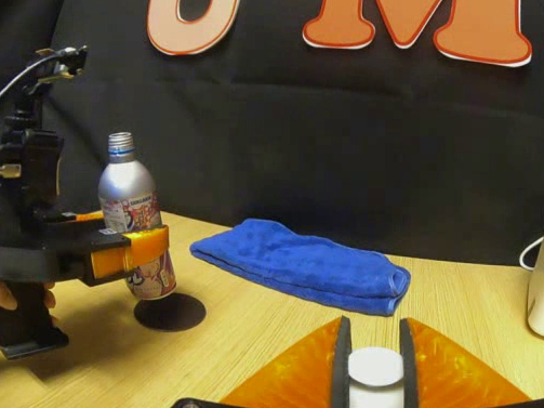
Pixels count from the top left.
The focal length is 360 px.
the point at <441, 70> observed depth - 17.7 inches
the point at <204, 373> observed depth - 13.1 inches
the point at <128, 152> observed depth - 13.8 inches
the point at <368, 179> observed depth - 23.0 inches
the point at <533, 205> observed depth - 18.1 inches
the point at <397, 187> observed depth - 22.2 inches
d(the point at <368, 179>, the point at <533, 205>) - 11.8 inches
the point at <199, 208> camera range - 30.8 inches
